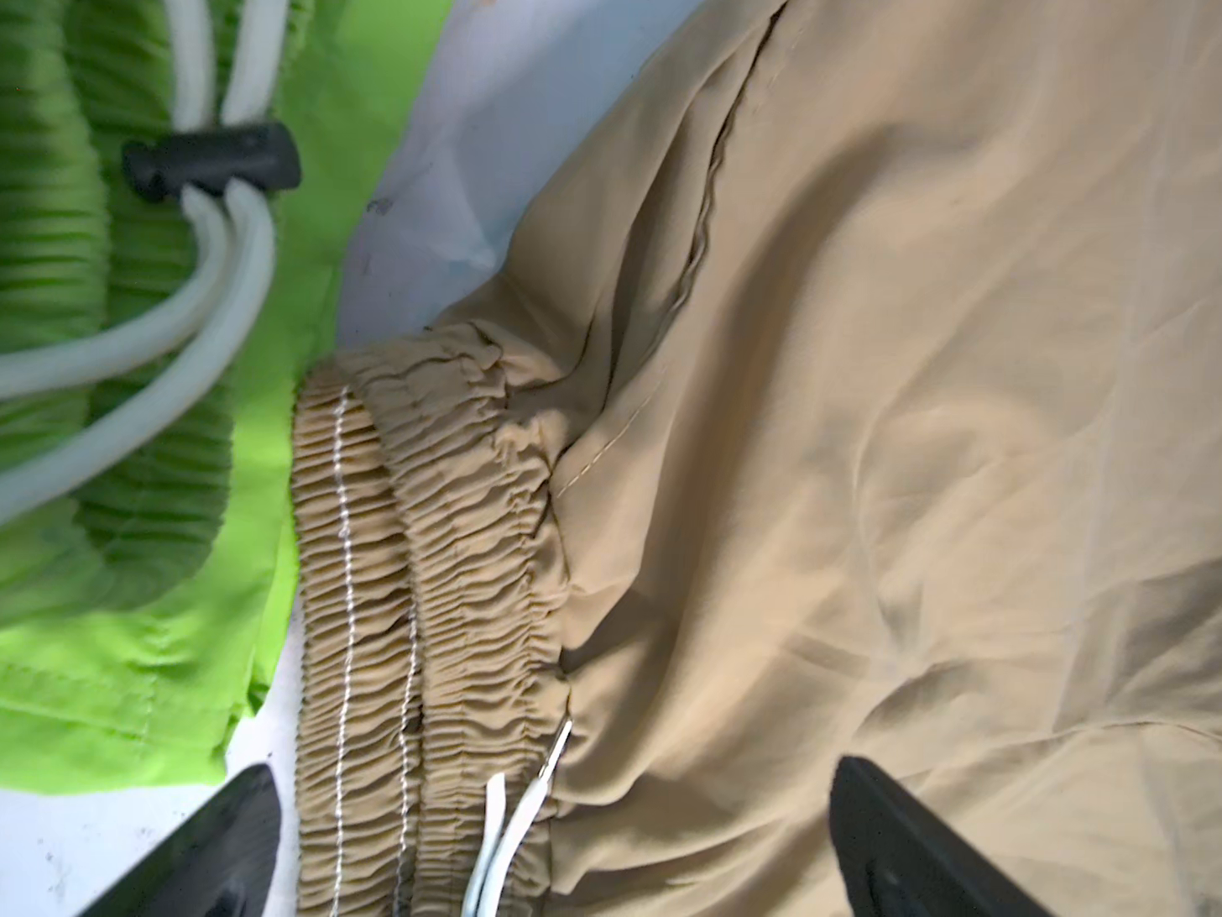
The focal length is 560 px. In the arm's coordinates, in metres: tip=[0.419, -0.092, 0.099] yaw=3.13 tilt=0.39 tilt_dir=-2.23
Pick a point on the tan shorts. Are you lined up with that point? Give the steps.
Tan shorts: pixel (879, 446)
Spot straight below the gripper: (500, 623)
Offset right in the picture: about 0.137 m
Offset up in the picture: about 0.035 m
Picture right, in the arm's axes = (cos(yaw), sin(yaw)) = (cos(3.13), sin(3.13)) = (-1.000, 0.012)
Picture up, in the arm's axes = (-sin(yaw), cos(yaw)) = (-0.012, -1.000)
Move = offset right * picture right + offset up * picture up = 0.137 * (-1.000, 0.012) + 0.035 * (-0.012, -1.000) = (-0.137, -0.033) m
Goal = tip + move = (0.419, -0.092) + (-0.137, -0.033) = (0.282, -0.125) m
Distance to move = sqrt((-0.137)^2 + (-0.033)^2) = 0.141 m
Lined up (within 0.02 m)? 0.141 >= 0.02, so no
